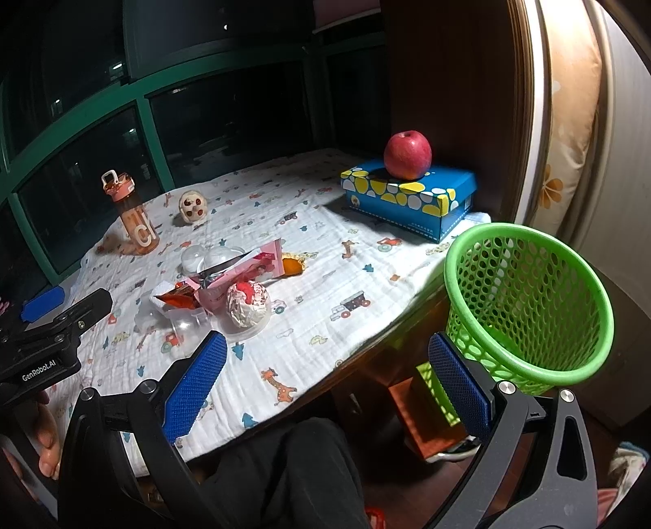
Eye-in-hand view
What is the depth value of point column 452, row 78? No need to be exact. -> about 325 millimetres
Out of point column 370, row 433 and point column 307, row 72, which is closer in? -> point column 370, row 433
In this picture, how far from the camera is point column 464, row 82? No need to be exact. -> about 310 millimetres
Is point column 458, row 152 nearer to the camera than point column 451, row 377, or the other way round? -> point column 451, row 377
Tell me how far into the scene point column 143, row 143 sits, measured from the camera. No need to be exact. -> about 568 millimetres
